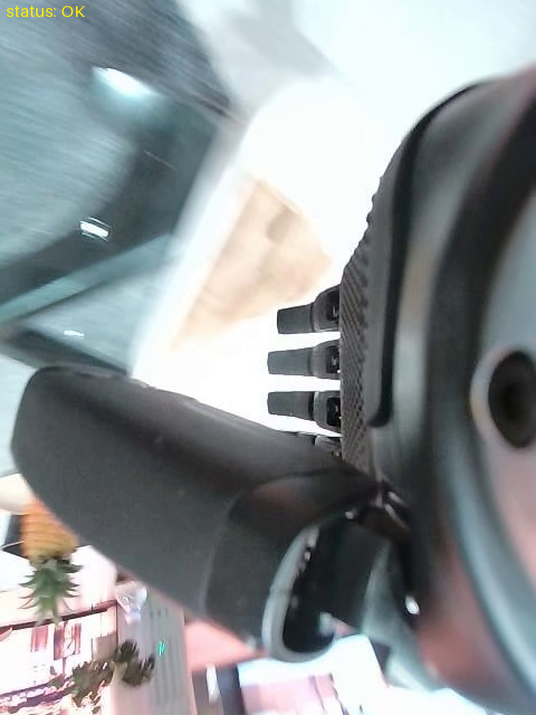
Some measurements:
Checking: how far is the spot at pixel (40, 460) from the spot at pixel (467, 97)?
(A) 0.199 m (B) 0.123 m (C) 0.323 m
(B) 0.123 m
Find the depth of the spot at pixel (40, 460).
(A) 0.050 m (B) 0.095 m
(B) 0.095 m
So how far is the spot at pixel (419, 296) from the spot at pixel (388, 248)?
0.014 m
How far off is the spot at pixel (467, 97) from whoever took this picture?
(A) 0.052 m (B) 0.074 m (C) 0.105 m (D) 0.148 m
(A) 0.052 m
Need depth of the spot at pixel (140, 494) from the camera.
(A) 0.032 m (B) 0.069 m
(B) 0.069 m
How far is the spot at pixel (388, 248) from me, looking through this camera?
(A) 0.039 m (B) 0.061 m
(B) 0.061 m
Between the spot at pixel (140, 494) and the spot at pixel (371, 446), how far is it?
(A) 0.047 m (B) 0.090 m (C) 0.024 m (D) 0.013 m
(A) 0.047 m
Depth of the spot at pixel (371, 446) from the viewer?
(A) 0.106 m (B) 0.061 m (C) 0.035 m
(B) 0.061 m
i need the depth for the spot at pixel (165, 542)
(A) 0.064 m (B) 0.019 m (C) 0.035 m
(A) 0.064 m
